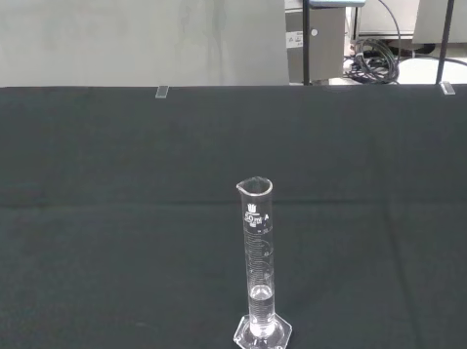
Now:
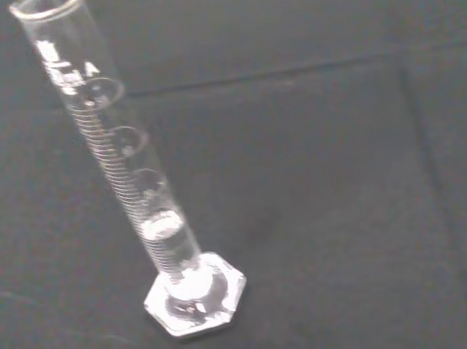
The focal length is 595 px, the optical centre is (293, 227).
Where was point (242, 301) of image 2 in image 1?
[290, 341]
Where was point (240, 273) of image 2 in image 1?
[290, 325]
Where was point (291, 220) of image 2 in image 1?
[318, 297]
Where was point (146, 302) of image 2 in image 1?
[234, 336]
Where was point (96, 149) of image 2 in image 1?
[250, 251]
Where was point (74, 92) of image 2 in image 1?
[255, 226]
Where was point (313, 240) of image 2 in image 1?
[331, 311]
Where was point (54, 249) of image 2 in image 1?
[166, 296]
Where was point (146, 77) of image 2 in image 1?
[216, 187]
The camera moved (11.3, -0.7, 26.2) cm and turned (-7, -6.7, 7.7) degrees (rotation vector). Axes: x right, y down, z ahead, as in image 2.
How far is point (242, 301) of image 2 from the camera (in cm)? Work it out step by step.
Same point in image 1: (290, 341)
Lens distortion: small
Corrected for the turn = (290, 341) rotated by (7, 6.7, -7.7) degrees = (370, 262)
Parallax in x = 370 - 242 = 128 px
Pixels from centre = 370 - 293 = 77 px
Depth = (focal length · move right - pixels from centre · move ahead) / parallax = (595 · 11.3 - 77 · 26.2) / 128 = (6723.5 - 2017.4) / 128 = 4706.1 / 128 = 36.8 cm
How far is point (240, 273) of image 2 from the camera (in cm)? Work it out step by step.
Same point in image 1: (290, 325)
Lens distortion: small
Corrected for the turn = (290, 325) rotated by (7, 6.7, -7.7) degrees = (368, 247)
Parallax in x = 368 - 240 = 128 px
Pixels from centre = 368 - 293 = 75 px
Depth = (focal length · move right - pixels from centre · move ahead) / parallax = (595 · 11.3 - 75 · 26.2) / 128 = (6723.5 - 1965) / 128 = 4758.5 / 128 = 37.2 cm
